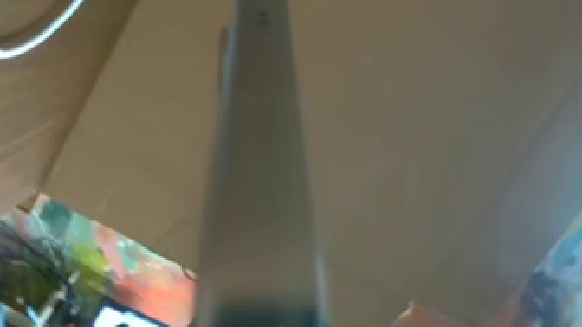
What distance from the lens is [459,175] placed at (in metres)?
0.925

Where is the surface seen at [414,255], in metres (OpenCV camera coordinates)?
(0.209, 0.155, 0.979)

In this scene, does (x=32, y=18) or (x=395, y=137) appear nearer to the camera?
(x=32, y=18)

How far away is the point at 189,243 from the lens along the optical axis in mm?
969

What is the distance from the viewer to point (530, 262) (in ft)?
3.262

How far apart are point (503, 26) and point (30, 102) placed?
0.663 m

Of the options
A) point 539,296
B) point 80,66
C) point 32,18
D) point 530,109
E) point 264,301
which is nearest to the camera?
point 264,301

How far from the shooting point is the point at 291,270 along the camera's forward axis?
6.3 cm

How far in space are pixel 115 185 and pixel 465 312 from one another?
65.4 cm

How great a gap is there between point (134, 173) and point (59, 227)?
6.294 feet

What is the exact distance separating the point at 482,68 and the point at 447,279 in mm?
373

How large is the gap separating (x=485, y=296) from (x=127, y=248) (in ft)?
6.529

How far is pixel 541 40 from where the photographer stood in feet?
2.774

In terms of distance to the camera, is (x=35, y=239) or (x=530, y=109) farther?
(x=35, y=239)

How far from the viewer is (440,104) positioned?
34.62 inches

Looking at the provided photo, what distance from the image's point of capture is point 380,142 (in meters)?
0.900

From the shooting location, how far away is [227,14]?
837 mm

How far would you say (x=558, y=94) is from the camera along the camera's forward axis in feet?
2.879

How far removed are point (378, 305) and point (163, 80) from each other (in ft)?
1.776

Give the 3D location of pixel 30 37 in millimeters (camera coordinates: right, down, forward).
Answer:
(-258, -125, 533)

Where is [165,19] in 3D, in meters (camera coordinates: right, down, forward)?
(-0.194, -0.222, 0.845)

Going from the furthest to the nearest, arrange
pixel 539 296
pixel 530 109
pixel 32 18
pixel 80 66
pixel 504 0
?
pixel 539 296 → pixel 530 109 → pixel 504 0 → pixel 80 66 → pixel 32 18
